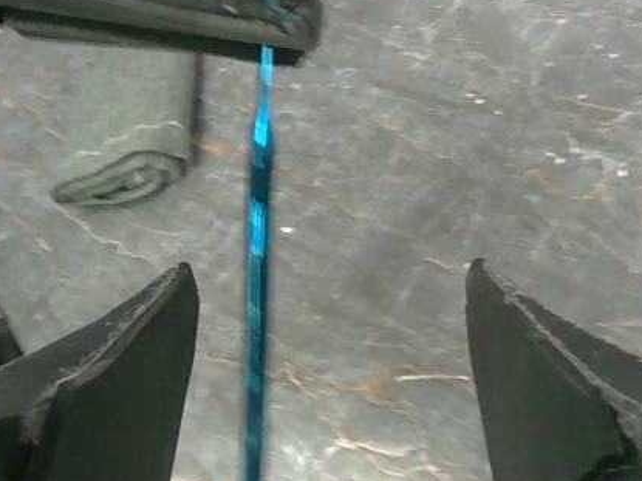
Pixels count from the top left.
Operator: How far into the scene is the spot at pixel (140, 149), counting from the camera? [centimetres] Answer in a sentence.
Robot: It's 40.8 centimetres away.
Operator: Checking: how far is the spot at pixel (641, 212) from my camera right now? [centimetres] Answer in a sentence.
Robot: It's roughly 31.7 centimetres from the lens.
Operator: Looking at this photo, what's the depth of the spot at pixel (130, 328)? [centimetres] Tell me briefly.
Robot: Around 10.5 centimetres.
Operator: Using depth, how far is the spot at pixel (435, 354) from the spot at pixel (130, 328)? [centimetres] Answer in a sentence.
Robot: I'd say 23.3 centimetres.
